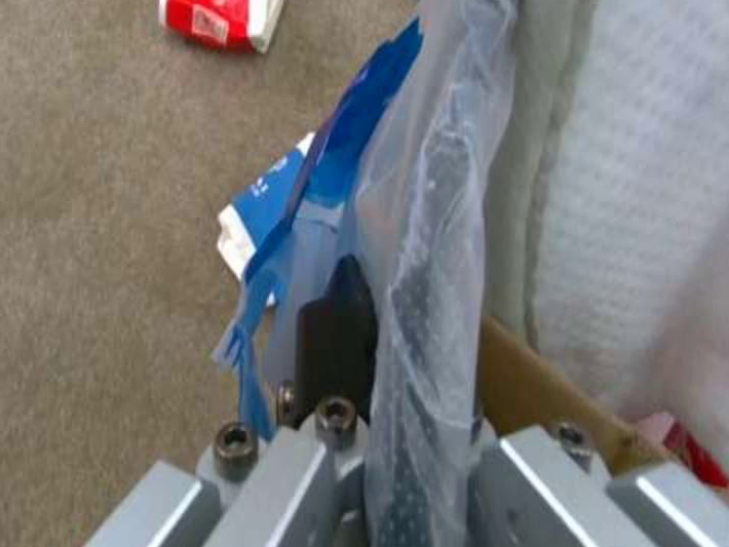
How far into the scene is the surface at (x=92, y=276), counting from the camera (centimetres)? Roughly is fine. 40 centimetres
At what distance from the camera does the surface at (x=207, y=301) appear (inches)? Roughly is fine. 17 inches
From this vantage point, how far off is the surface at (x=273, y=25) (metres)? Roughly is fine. 0.52 metres
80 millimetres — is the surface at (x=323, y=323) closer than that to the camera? No
